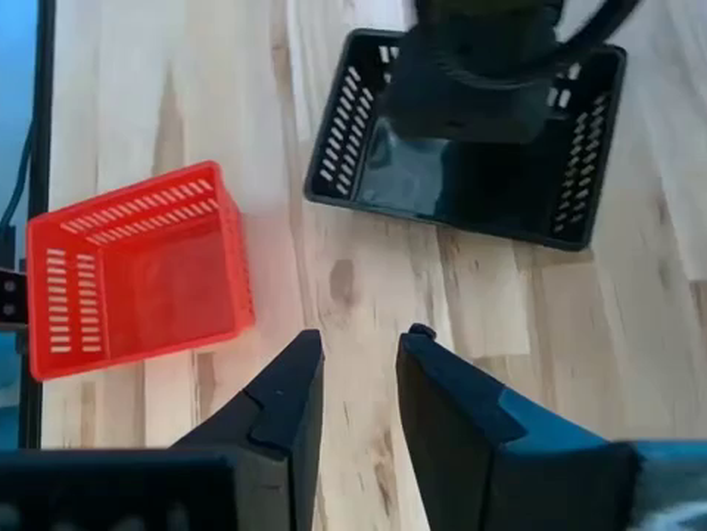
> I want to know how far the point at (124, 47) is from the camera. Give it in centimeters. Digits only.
40
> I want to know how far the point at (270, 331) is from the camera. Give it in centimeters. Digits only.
32
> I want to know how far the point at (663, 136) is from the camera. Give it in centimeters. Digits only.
29
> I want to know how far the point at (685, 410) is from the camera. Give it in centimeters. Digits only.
27
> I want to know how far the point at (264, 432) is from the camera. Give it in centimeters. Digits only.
6
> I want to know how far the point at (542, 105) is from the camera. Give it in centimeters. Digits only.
22
